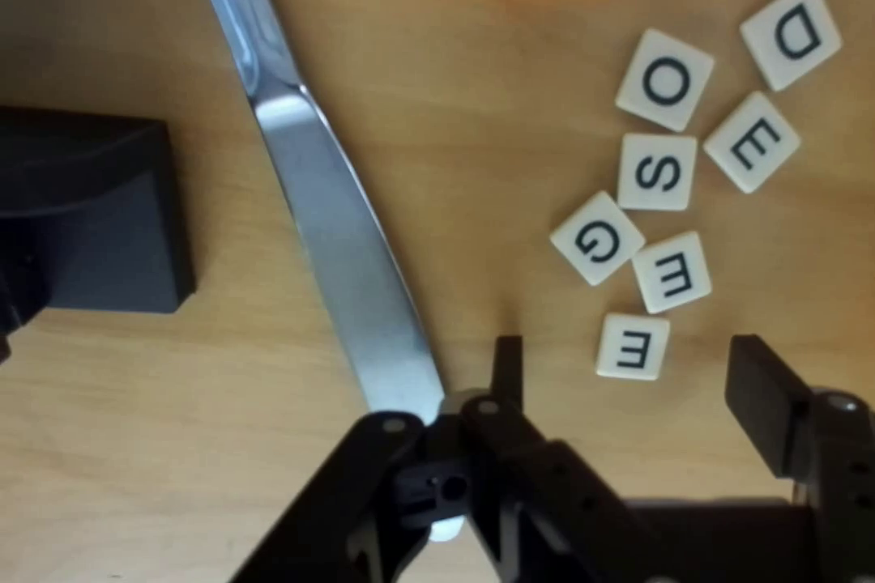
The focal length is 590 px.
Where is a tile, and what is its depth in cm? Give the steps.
Location: (671, 67)
Opposite edges: (630, 65), (700, 96)
Size in the image = √((700 − 630)² + (96 − 65)²) = 77 px
Actual size ≈ 1.9 cm
Depth = focal length × actual size / size in the image = 590 × 1.9 / 77 = 14.6 cm
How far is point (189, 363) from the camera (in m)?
0.160
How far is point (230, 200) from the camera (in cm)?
14.6
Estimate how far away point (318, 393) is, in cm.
16.6
